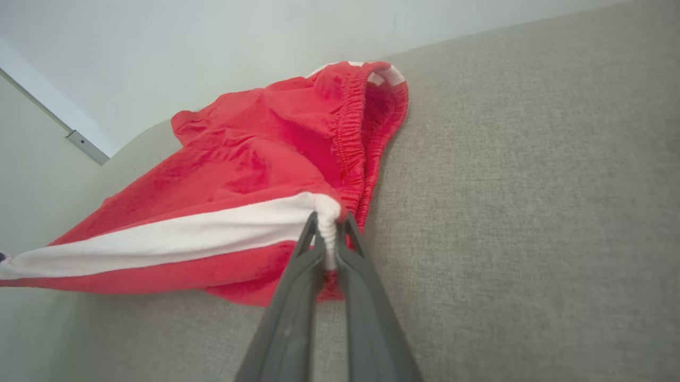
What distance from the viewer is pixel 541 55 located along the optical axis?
17.7 centimetres

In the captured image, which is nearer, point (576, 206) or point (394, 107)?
point (576, 206)

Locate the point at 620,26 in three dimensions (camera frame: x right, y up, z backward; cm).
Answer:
(20.1, 11.6, -17.1)

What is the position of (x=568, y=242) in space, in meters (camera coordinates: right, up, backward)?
(0.095, -0.022, -0.105)

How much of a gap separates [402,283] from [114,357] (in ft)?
0.611

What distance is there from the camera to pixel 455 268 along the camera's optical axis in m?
0.116

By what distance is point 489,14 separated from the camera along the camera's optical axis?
0.338 metres

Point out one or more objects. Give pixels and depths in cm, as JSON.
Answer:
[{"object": "gathered elastic waistband", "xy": [350, 132], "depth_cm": 14.9}]

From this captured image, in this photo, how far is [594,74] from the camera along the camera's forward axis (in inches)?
5.99

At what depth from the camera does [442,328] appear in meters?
0.106

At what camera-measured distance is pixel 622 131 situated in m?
0.124

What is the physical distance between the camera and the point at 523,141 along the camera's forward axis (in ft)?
0.459

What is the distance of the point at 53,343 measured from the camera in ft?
0.611

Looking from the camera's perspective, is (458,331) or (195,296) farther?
(195,296)

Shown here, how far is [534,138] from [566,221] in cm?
5.1

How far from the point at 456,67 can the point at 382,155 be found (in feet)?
0.362
